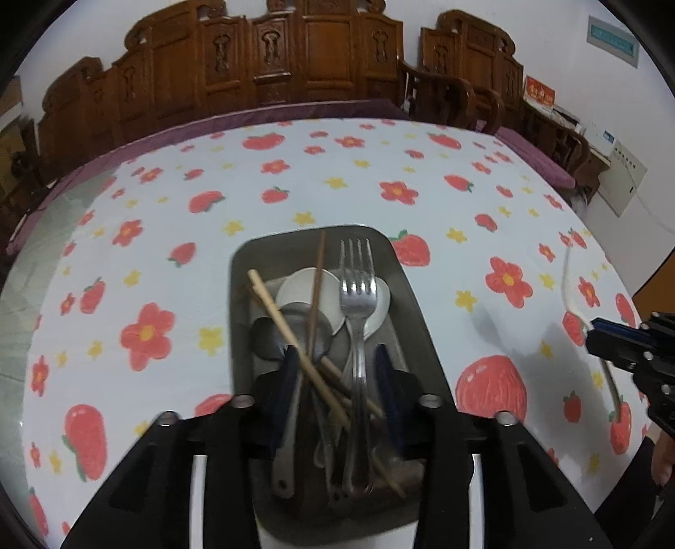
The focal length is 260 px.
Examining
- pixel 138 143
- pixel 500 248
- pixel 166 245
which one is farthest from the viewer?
pixel 138 143

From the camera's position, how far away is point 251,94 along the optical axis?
85.6 cm

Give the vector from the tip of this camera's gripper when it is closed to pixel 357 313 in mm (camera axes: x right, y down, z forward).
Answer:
(15, -16, 57)

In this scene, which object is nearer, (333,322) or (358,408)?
(358,408)

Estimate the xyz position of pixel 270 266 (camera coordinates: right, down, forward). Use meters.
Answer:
(-0.055, -0.017, 0.207)

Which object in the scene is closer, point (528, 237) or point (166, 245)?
point (166, 245)

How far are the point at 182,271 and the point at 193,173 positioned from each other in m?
0.22

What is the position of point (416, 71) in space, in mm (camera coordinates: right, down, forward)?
(316, -860, 729)

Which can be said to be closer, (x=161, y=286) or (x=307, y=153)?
(x=161, y=286)

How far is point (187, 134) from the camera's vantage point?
29.27 inches

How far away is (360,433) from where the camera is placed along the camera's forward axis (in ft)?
0.46

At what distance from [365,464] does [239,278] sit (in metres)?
0.16

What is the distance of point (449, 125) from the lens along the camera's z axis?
0.67 metres

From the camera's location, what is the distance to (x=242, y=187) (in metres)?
0.33

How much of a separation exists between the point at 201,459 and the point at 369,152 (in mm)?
465

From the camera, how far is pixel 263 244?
194mm

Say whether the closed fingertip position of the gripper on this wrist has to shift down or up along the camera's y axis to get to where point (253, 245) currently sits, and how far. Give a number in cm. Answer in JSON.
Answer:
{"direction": "up", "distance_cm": 6.7}

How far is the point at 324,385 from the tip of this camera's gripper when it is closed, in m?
0.04

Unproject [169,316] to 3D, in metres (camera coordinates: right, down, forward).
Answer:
(-0.159, 0.028, 0.208)

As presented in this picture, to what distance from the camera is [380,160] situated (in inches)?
15.05

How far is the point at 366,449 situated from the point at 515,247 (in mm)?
309

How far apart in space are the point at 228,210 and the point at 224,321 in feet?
0.51

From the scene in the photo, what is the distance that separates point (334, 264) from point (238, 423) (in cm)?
16.9

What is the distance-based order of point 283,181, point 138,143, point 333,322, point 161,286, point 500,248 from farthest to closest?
point 138,143 > point 283,181 > point 500,248 > point 161,286 > point 333,322

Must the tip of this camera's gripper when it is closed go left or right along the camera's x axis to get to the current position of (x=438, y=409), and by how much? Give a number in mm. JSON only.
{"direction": "right", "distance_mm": 30}

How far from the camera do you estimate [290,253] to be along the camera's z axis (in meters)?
0.21

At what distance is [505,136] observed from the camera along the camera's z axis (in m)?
0.88
